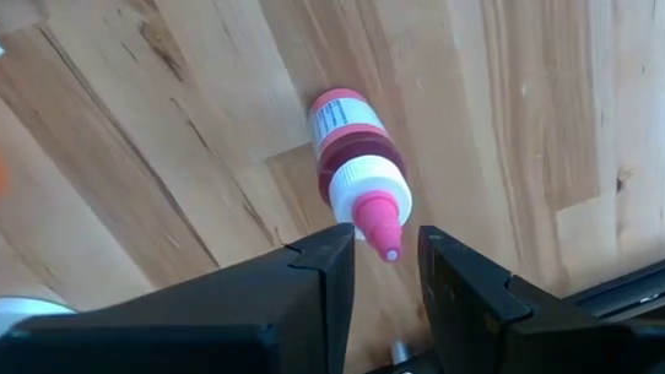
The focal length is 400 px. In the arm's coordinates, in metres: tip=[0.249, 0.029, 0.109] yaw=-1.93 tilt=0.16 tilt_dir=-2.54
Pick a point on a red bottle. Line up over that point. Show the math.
Red bottle: pixel (349, 148)
Spot straight below the gripper: (385, 218)
Offset right in the image ≈ -0.007 m
Offset up in the image ≈ 0.008 m
Image right, in the arm's axes = (cos(yaw), sin(yaw)) = (cos(-1.93), sin(-1.93)) = (-0.352, -0.936)
Image up, in the arm's axes = (-sin(yaw), cos(yaw)) = (0.936, -0.352)
Move = offset right * image right + offset up * image up = -0.007 * (-0.352, -0.936) + 0.008 * (0.936, -0.352) = (0.010, 0.004) m
New position = tip + move = (0.249, 0.029) + (0.010, 0.004) = (0.259, 0.033) m
Distance to move = sqrt(0.010^2 + 0.004^2) = 0.011 m
Lined up already (within 0.02 m)? 0.011 < 0.02, so yes
